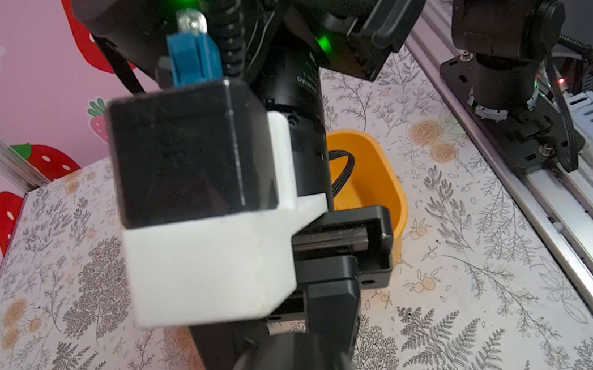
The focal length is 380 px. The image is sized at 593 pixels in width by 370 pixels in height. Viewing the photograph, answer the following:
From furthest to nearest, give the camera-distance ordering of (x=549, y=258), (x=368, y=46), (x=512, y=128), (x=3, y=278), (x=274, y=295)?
(x=3, y=278)
(x=512, y=128)
(x=549, y=258)
(x=368, y=46)
(x=274, y=295)

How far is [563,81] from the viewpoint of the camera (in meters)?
0.463

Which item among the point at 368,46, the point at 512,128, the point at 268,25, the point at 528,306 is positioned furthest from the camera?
the point at 512,128

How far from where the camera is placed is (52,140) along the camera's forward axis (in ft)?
2.426

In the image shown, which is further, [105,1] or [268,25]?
[268,25]

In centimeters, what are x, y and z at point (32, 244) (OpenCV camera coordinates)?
(-43.1, 9.3, 61.5)

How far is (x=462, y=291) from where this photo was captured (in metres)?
0.343

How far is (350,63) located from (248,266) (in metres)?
0.154

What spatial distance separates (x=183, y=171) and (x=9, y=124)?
0.802 m

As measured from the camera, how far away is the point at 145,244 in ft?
0.250

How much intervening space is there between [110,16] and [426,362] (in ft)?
1.046

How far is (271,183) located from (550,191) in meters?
0.391

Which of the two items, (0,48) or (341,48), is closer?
(341,48)

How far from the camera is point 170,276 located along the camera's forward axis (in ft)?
0.249

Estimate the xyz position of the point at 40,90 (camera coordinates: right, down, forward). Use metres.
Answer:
(-0.437, -0.147, 0.674)

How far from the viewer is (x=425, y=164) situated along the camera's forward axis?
44.9cm

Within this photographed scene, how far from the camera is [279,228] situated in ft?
0.288

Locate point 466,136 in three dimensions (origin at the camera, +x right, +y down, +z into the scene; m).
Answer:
(0.200, -0.051, 0.454)

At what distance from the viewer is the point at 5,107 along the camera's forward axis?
2.239 ft

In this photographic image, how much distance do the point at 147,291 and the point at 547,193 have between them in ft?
1.351

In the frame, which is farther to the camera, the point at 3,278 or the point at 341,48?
the point at 3,278

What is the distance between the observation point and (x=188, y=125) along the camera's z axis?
77 mm

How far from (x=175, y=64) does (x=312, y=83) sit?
112 mm
